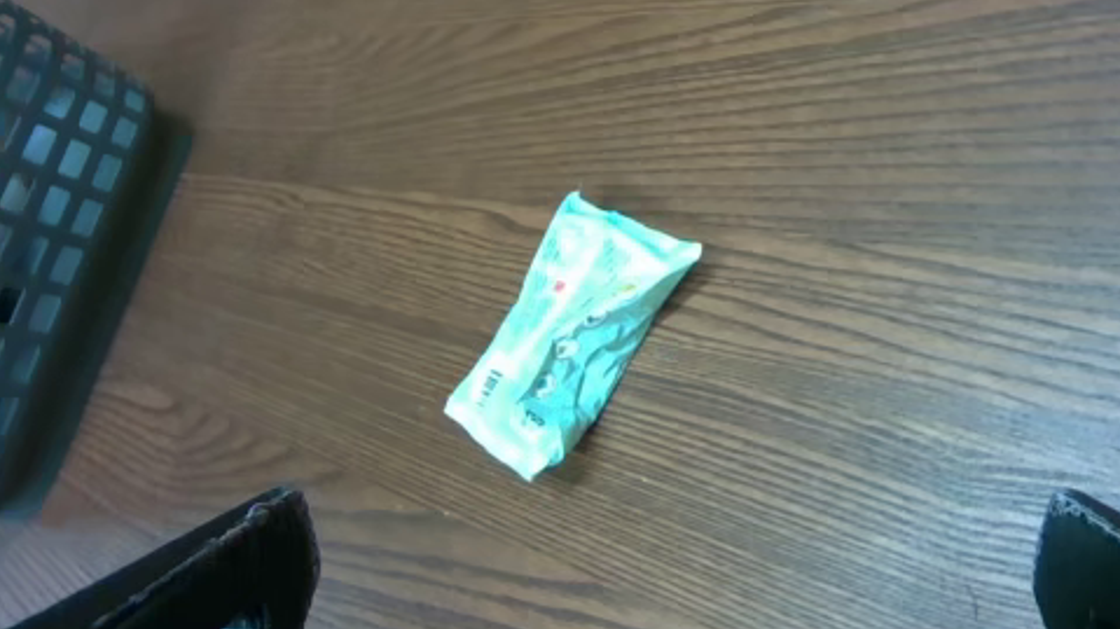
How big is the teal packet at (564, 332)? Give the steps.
True span ≈ 12.1 cm
Edge pixels: (489, 452), (634, 223)
Span in pixels = √((634 − 489)² + (452 − 223)²) = 271 px
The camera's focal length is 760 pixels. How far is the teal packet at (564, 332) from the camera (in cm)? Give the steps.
Distance = focal length × true span ÷ span in pixels = 760 × 12.1 ÷ 271 = 33.9 cm
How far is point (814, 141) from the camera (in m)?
0.34
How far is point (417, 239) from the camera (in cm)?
44.9
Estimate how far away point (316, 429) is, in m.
0.43
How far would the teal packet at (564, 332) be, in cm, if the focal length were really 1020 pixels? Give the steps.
Distance = focal length × true span ÷ span in pixels = 1020 × 12.1 ÷ 271 = 45.5 cm
